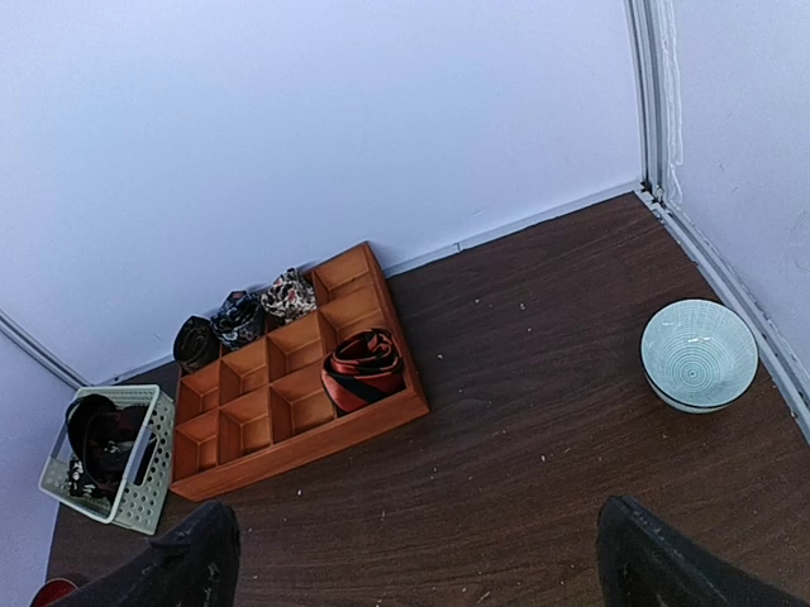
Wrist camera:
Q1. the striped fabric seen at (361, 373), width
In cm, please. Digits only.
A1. 8.2

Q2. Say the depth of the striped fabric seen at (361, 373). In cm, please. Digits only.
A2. 41.0

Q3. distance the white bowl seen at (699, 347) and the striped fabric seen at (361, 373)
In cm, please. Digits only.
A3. 33.3

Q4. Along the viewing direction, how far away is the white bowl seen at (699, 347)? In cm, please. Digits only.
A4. 34.9

